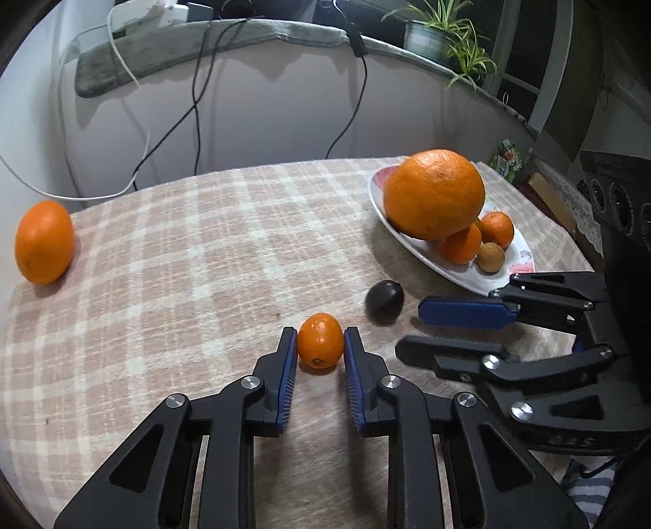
Quick one: the dark fruit located at 385,298 wider than 4 centimetres?

no

the spot where the dark fruit located at 385,298 is: what camera-relative move (left/right, up/down, forward/back) gets the floral white plate located at 468,276 there? Give it in centimeters. Use signs: + is left and up and forward.

8.9, -1.1, -4.5

